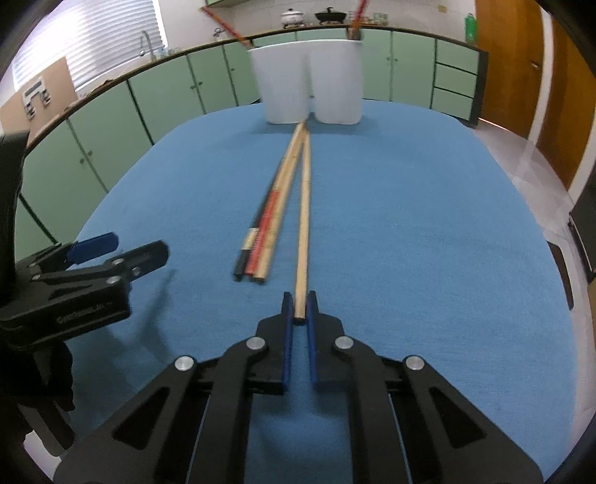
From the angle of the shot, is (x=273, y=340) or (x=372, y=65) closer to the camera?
(x=273, y=340)

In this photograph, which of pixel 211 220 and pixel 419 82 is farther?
pixel 419 82

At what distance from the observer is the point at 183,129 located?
1.236ft

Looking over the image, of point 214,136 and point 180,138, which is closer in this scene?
point 214,136

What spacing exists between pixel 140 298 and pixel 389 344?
179 millimetres

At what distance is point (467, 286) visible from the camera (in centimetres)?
12.1

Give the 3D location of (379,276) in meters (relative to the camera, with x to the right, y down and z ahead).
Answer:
(0.051, 0.021, 0.137)

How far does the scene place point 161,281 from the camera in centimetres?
15.4

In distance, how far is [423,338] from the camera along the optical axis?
10.7 cm

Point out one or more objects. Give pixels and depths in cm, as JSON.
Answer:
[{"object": "separate plain wooden chopstick", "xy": [304, 194], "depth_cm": 18.6}, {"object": "white two-part utensil holder", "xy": [336, 83], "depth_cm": 23.1}]

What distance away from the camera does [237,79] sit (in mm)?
1590

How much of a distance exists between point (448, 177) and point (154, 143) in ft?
5.130

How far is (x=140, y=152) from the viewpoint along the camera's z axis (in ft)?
3.559

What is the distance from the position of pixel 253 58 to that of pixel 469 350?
0.365 m

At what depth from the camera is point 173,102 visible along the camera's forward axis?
1.134 m

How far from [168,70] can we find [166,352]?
1656 millimetres

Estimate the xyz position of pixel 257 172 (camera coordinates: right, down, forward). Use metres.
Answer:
(-0.043, -0.073, 0.225)

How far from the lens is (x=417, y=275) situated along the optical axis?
0.133m
